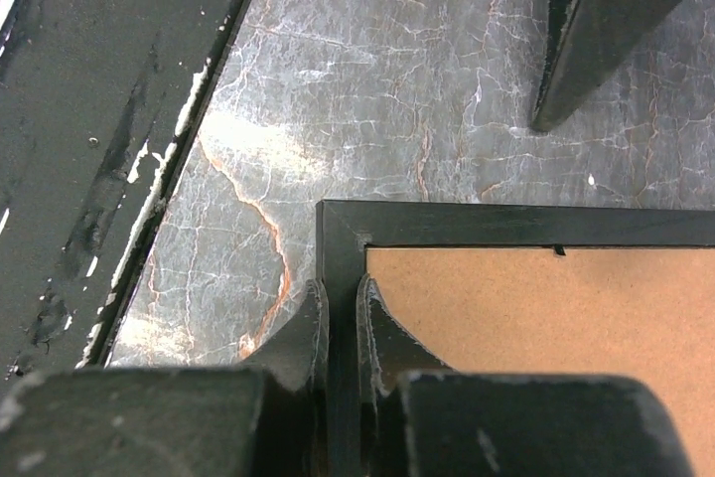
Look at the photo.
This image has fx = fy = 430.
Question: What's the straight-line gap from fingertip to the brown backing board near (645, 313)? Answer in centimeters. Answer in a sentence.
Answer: The separation between the fingertips and the brown backing board measures 13.4 centimeters.

